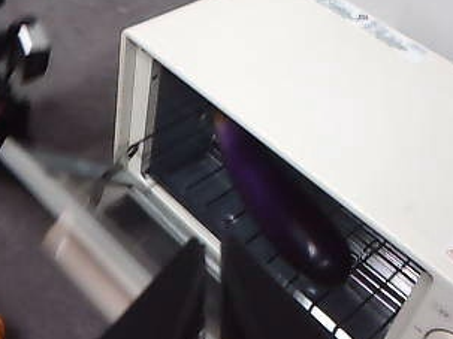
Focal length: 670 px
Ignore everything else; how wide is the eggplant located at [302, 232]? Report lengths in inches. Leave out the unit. 2
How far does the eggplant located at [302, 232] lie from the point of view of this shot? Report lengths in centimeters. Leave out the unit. 54
